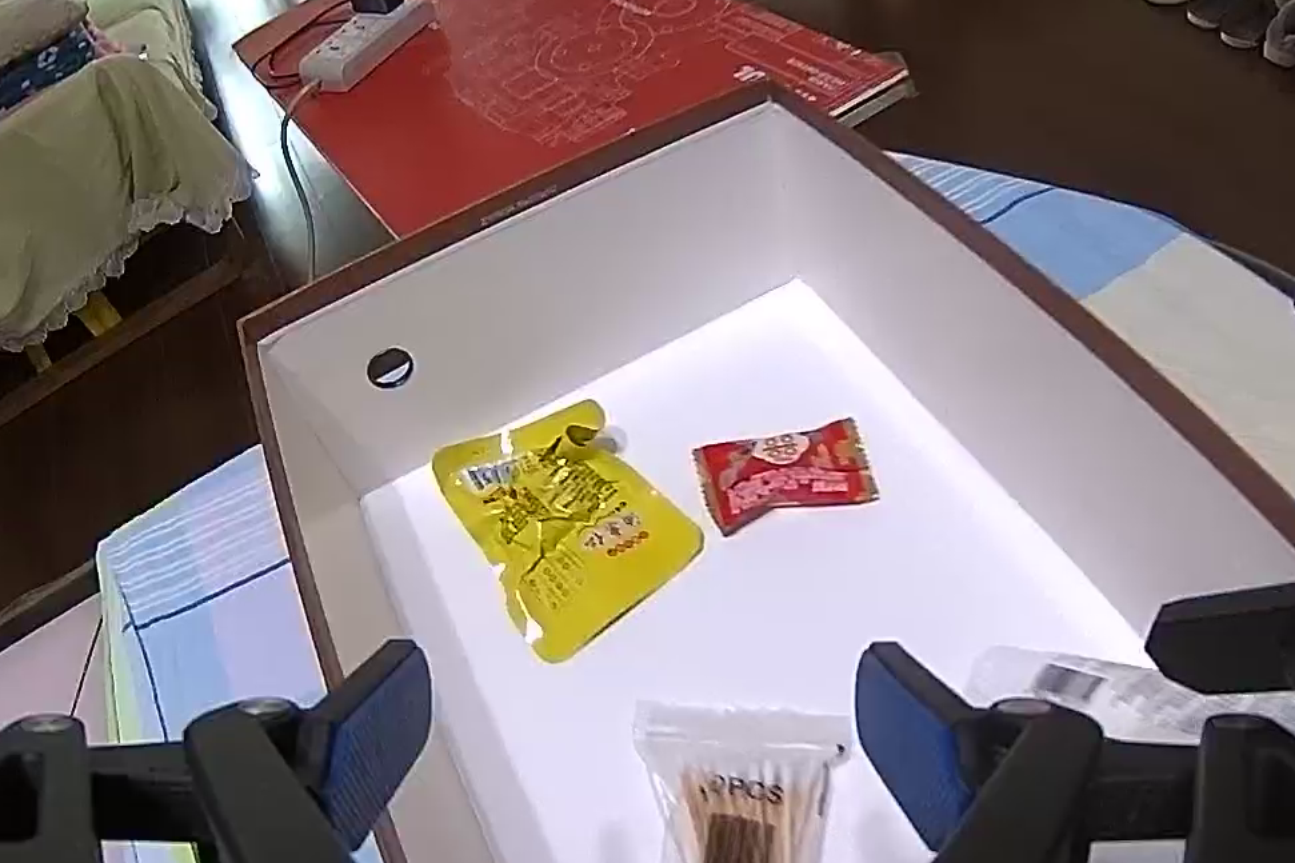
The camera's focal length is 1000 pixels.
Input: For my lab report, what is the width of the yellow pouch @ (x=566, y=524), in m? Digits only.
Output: 0.071
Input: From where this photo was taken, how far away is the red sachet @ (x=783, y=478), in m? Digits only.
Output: 0.394
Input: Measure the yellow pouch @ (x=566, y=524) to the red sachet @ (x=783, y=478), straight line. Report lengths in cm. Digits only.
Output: 8.9
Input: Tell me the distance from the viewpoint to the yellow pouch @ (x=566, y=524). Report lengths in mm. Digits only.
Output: 402
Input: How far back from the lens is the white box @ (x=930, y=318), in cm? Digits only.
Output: 36.9
